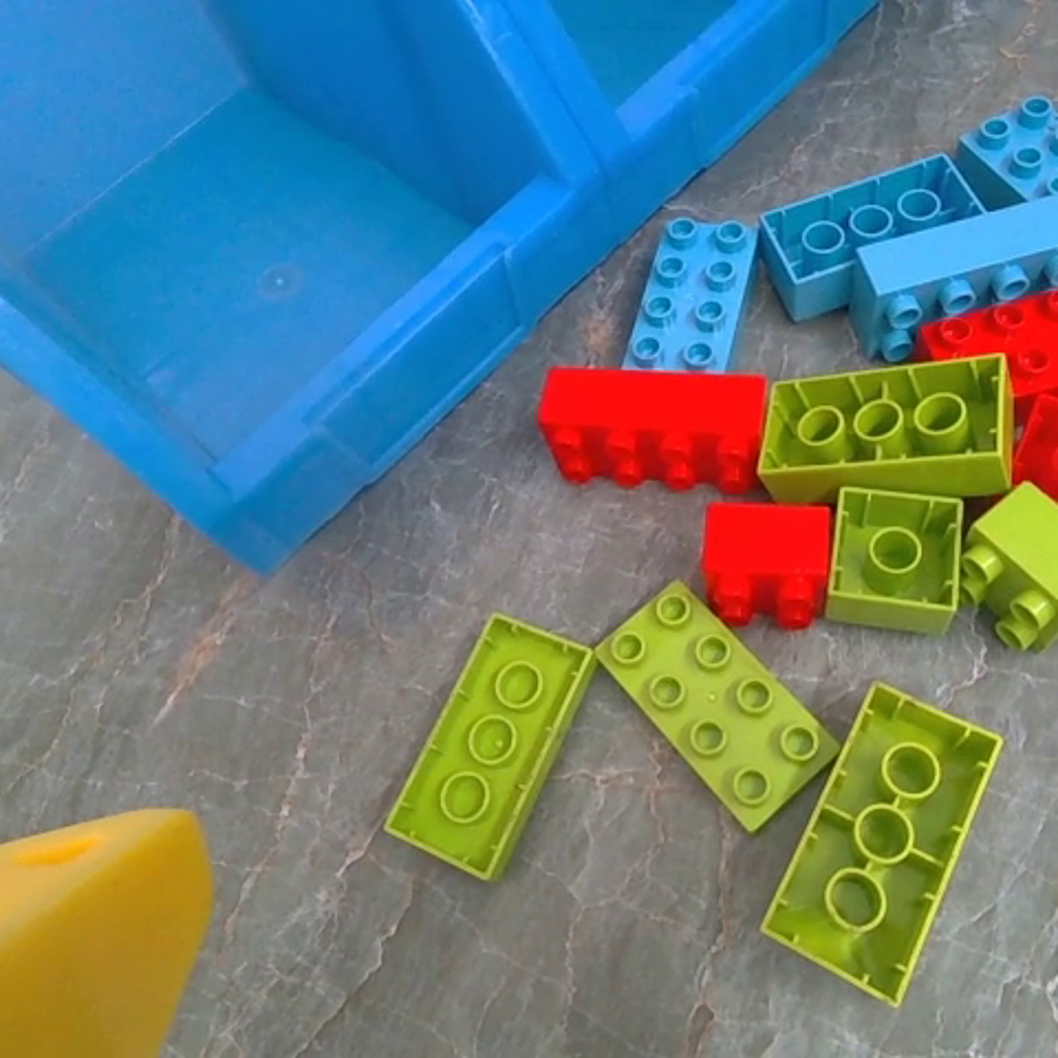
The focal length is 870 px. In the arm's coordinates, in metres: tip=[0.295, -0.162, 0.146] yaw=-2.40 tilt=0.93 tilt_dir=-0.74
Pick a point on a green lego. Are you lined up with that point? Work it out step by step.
Green lego: at (862, 887)
Spot straight below the gripper: (712, 921)
Offset right in the picture ≈ 0.035 m
Offset up in the picture ≈ 0.006 m
Picture right, in the arm's axes = (cos(yaw), sin(yaw)) = (cos(-2.40), sin(-2.40)) = (-0.737, -0.675)
Picture up, in the arm's axes = (-sin(yaw), cos(yaw)) = (0.675, -0.737)
Move = offset right × picture right + offset up × picture up = 0.035 × (-0.737, -0.675) + 0.006 × (0.675, -0.737) = (-0.022, -0.028) m
New position = tip + move = (0.295, -0.162) + (-0.022, -0.028) = (0.273, -0.190) m
Distance to move = √((-0.022)² + (-0.028)²) = 0.036 m
Lined up (within 0.02 m)? 0.036 ≥ 0.02, so no
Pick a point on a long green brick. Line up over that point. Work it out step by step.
Long green brick: at (466, 803)
Spot straight below the gripper: (712, 921)
Offset right in the picture ≈ -0.063 m
Offset up in the picture ≈ 0.029 m
Picture right, in the arm's axes = (cos(yaw), sin(yaw)) = (cos(-2.40), sin(-2.40)) = (-0.737, -0.675)
Picture up, in the arm's axes = (-sin(yaw), cos(yaw)) = (0.675, -0.737)
Move = offset right × picture right + offset up × picture up = -0.063 × (-0.737, -0.675) + 0.029 × (0.675, -0.737) = (0.066, 0.021) m
New position = tip + move = (0.295, -0.162) + (0.066, 0.021) = (0.361, -0.141) m
Distance to move = √(0.066² + 0.021²) = 0.069 m
Lined up already (within 0.02 m)? 0.069 ≥ 0.02, so no
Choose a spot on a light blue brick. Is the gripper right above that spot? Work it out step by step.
Light blue brick: at (990, 258)
Spot straight below the gripper: (712, 921)
Offset right in the picture ≈ 0.091 m
Offset up in the picture ≈ 0.170 m
Picture right, in the arm's axes = (cos(yaw), sin(yaw)) = (cos(-2.40), sin(-2.40)) = (-0.737, -0.675)
Picture up, in the arm's axes = (-sin(yaw), cos(yaw)) = (0.675, -0.737)
Move = offset right × picture right + offset up × picture up = 0.091 × (-0.737, -0.675) + 0.170 × (0.675, -0.737) = (0.048, -0.187) m
New position = tip + move = (0.295, -0.162) + (0.048, -0.187) = (0.343, -0.349) m
Distance to move = √(0.048² + (-0.187)²) = 0.193 m
Lined up (within 0.02 m)? 0.193 ≥ 0.02, so no
